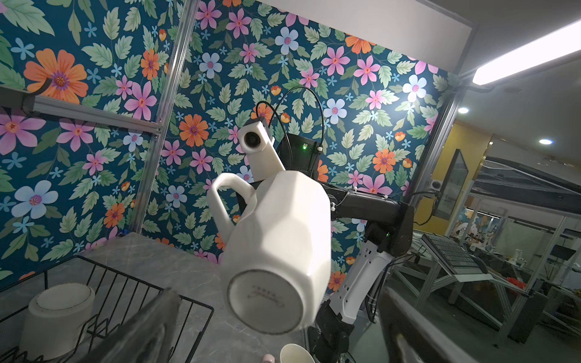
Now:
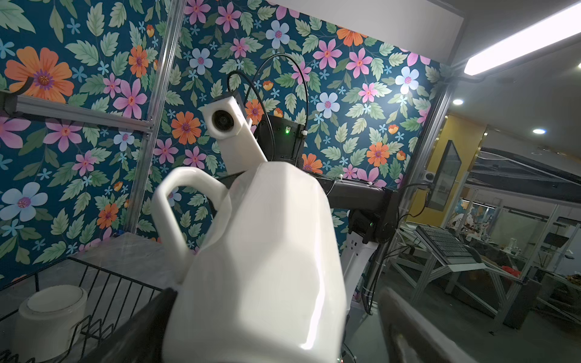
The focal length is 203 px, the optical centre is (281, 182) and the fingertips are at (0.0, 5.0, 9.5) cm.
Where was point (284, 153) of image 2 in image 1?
[301, 166]
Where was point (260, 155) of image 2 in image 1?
[280, 166]
